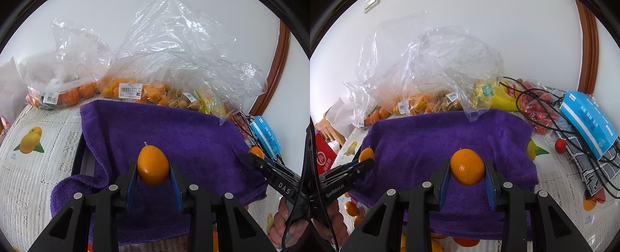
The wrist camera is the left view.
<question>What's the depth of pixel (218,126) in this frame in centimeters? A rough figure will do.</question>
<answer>27 centimetres.</answer>
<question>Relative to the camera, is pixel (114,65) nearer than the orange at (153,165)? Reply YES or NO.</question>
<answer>NO.</answer>
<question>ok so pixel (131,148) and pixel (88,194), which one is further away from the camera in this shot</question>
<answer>Pixel (131,148).</answer>
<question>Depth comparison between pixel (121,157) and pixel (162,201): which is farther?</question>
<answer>Pixel (121,157).</answer>
